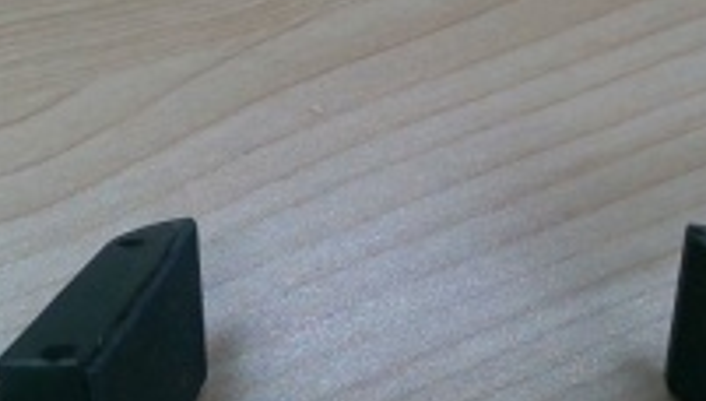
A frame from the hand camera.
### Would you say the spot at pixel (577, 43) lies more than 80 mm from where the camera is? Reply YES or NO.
YES.

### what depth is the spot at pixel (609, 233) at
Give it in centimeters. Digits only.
11.8

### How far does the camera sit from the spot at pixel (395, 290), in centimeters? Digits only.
11.4

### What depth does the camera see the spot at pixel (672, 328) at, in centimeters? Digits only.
10.3

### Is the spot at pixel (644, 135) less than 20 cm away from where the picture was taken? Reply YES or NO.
YES.

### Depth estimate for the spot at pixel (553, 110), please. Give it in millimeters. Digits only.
131

